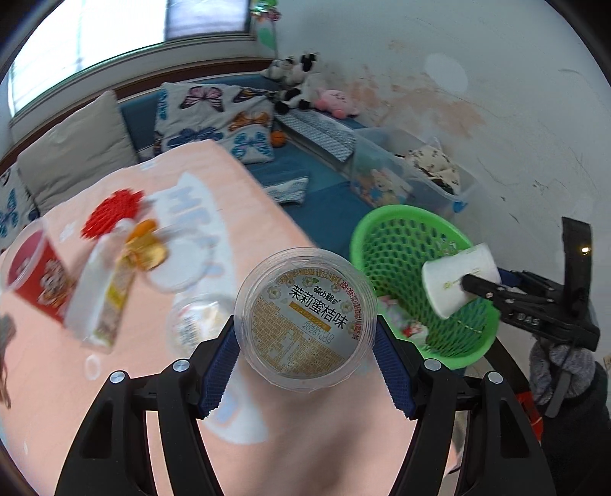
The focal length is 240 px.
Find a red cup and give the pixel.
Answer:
(34, 275)

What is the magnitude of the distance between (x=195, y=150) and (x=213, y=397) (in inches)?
18.89

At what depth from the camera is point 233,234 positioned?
0.290 meters

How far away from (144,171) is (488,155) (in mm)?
1030

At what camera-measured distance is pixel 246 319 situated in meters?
0.107

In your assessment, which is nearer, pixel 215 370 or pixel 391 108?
pixel 215 370

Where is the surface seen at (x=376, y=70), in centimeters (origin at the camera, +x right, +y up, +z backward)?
(32.6, 86.0, -77.3)

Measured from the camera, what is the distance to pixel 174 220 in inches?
11.56

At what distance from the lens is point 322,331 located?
108 millimetres

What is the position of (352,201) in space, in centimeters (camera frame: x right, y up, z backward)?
(18.2, 22.3, -86.6)

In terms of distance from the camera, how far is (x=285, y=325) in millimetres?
108

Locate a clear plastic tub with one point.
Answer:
(306, 317)

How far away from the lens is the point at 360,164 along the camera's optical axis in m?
0.798

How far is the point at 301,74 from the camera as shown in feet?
3.019

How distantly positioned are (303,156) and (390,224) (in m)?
0.821

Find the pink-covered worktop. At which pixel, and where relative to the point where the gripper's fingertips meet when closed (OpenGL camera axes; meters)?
[313, 439], offset (0.008, -0.119, -0.028)

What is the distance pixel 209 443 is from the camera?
143 mm

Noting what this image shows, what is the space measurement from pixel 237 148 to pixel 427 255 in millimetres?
874

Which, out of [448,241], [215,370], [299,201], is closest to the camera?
[215,370]

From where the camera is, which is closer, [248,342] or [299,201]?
[248,342]
